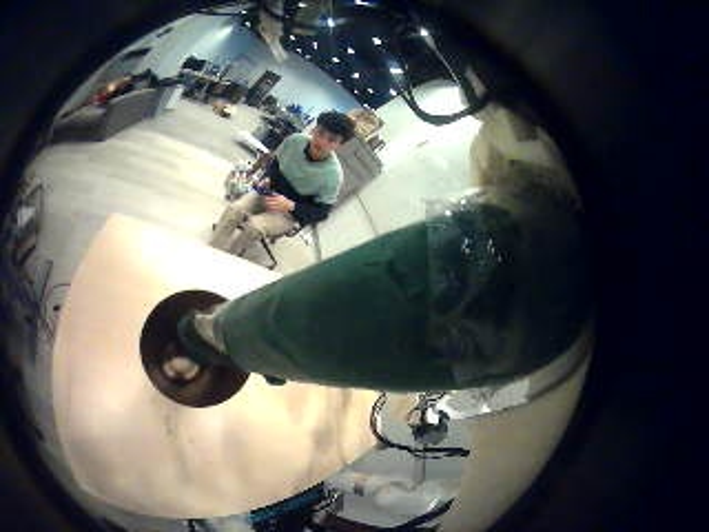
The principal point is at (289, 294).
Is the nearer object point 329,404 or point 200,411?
point 200,411

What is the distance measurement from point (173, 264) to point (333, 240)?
198.2 cm

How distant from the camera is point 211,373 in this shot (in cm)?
14.0

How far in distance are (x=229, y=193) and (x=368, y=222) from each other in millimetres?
1547

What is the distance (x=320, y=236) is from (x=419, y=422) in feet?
7.713

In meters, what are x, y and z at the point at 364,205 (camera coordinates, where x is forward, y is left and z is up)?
(1.770, -0.883, 1.099)

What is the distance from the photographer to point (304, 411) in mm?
456

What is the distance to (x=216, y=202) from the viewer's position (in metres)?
1.423

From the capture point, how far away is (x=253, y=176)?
5.677ft

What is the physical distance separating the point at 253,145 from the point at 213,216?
1972mm

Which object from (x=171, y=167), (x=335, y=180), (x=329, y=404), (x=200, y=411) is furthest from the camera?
(x=171, y=167)

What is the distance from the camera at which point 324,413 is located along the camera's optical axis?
49.8 cm

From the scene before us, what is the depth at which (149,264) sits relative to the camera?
32.5 centimetres

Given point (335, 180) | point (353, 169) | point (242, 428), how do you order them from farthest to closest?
point (353, 169) > point (335, 180) > point (242, 428)

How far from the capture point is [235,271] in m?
0.496

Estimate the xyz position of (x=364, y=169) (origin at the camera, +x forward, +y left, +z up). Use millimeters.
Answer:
(1648, -903, 1567)

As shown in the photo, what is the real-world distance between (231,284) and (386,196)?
196.6 cm

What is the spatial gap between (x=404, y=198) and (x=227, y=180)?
6.339 ft

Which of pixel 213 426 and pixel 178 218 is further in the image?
pixel 178 218

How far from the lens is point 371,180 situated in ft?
5.752

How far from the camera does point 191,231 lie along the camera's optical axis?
1.153m

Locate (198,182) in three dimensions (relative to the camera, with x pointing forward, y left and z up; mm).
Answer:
(1343, 958, 1148)
